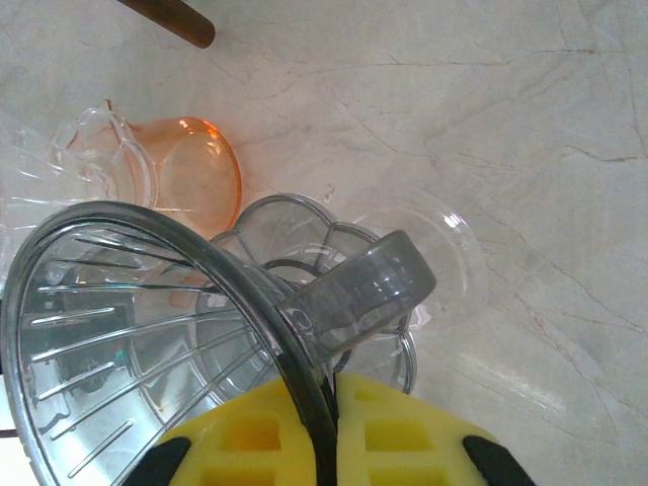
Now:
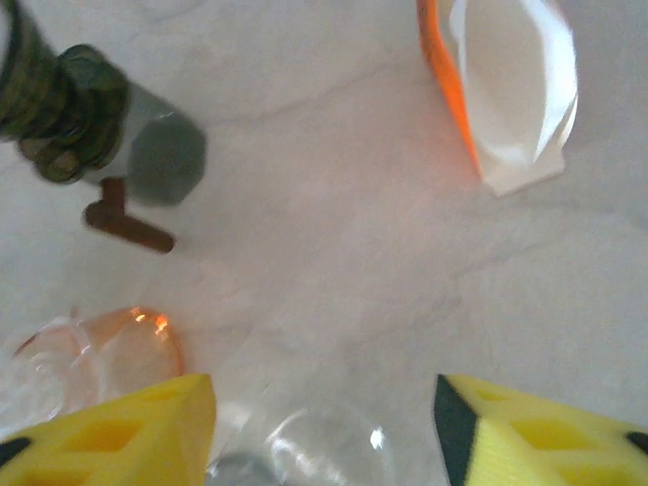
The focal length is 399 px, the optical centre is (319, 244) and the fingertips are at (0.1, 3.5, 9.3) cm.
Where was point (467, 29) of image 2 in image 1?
out of view
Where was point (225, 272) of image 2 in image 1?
[275, 64]
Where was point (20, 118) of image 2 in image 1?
out of view
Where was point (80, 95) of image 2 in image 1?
out of view
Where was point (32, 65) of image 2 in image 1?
out of view
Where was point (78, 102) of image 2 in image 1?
out of view
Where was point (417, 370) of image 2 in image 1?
[521, 153]
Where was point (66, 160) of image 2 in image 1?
out of view
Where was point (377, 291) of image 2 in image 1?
[470, 54]
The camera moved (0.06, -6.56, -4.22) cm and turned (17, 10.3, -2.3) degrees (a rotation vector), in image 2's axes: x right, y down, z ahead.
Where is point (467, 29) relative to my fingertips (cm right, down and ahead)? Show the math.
Same point in image 1: out of view, so can't triangulate
Depth by eye ≈ 20.4 cm
Right of the camera ≈ 7.7 cm
Down from the camera ≈ -11.1 cm
From the fingertips = (right, down, depth) - fingertips = (7.7, -11.1, 20.4) - (0.1, 3.5, 9.3) = (7.6, -14.6, 11.1) cm
Would closing now pinch that exact spot? no
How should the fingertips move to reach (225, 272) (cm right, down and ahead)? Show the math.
Same point in image 1: (275, 64)
Lens distortion: small
Without the rotation = (275, 64) rotated by (-17, -10.3, 2.3) degrees = (211, 187)
Disparity in y = 187 - 272 = -85 px
Pixels from centre = 187 - 244 = -57 px
Depth = (focal length · move down - pixels from centre · move ahead) / disparity = (399 · (-6.56) - (-57) · (-4.22)) / (-85) = (-2617.44 - 240.54) / (-85) = -2857.98 / (-85) = 33.6 cm
Right of the camera = (x - centre x) · depth / focal length = (225 - 319) · 33.6 / 399 = -7.9 cm
Down from the camera = (y - centre y) · depth / focal length = (272 - 244) · 33.6 / 399 = 2.4 cm
From the fingertips = (right, down, depth) - fingertips = (-7.9, 2.4, 33.6) - (0.1, 3.5, 9.3) = (-8.0, -1.1, 24.3) cm
Would closing now pinch that exact spot? no
